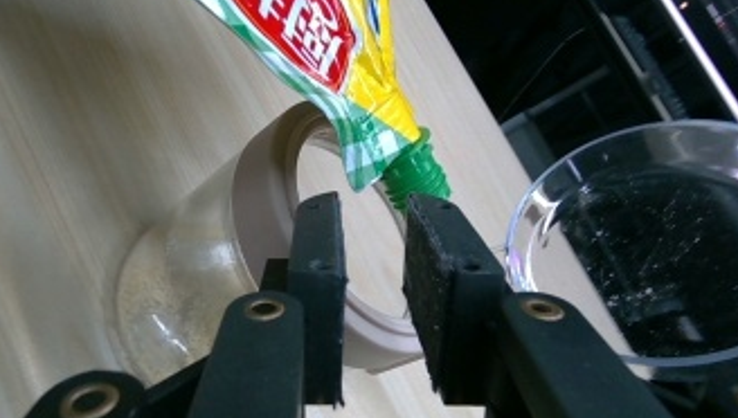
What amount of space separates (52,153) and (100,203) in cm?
2.5

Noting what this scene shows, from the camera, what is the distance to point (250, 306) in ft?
0.224

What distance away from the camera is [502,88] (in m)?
2.033

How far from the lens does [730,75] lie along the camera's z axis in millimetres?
1527

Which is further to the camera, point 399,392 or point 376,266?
point 376,266

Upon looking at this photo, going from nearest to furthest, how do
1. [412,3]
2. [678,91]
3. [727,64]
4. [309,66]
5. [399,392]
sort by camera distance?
[309,66] → [399,392] → [412,3] → [727,64] → [678,91]

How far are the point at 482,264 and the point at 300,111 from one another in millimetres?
80

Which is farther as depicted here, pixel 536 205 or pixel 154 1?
pixel 154 1

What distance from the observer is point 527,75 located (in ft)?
6.488

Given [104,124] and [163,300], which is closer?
[163,300]

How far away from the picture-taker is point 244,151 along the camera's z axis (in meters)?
0.134

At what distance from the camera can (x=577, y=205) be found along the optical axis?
17.1 centimetres

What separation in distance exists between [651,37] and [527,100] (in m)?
0.469

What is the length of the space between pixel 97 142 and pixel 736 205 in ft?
0.722

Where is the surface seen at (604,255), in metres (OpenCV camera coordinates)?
(0.075, 0.015, 0.163)

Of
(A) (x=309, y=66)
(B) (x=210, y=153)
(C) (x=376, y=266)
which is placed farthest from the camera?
(C) (x=376, y=266)

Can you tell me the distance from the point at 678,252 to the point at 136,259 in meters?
0.177

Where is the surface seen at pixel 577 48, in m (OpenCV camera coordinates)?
(0.767, -0.598, 1.864)

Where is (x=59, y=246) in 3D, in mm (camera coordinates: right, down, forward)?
(-108, 13, 161)

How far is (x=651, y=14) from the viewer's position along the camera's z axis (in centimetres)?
160.5

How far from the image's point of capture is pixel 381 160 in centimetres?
12.0

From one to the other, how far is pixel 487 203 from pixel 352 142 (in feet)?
1.194

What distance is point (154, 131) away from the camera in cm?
21.3
